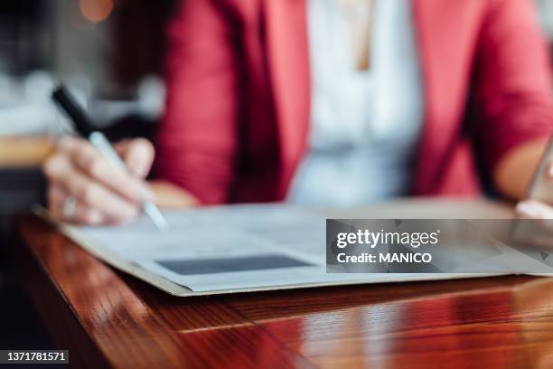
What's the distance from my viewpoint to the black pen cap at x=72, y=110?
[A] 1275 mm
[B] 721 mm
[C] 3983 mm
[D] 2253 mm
B
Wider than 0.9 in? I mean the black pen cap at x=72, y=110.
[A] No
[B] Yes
A
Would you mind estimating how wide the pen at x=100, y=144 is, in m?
0.009 m.
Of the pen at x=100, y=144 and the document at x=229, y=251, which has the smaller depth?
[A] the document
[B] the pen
A
